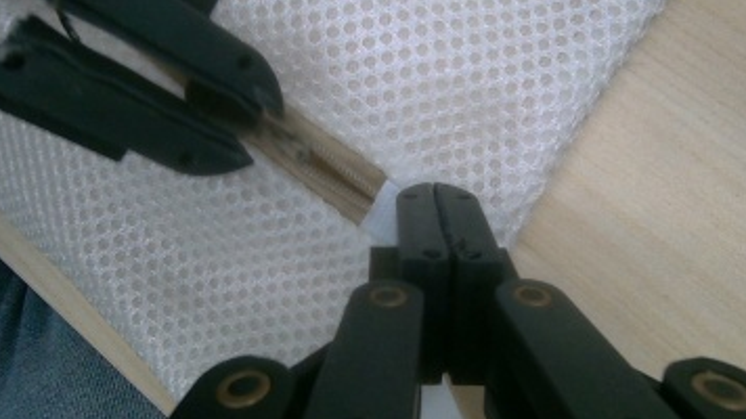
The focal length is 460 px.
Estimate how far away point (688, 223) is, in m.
0.107
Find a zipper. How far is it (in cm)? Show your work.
Position in the image: (300, 147)
Opposite edges: (300, 181), (332, 137)
Size in the image = √((332 − 300)² + (181 − 137)²) = 54 px
Real size ≈ 1.3 cm
Depth = focal length × real size / size in the image = 460 × 1.3 / 54 = 11.1 cm
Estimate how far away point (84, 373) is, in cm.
16.0
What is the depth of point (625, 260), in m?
0.109
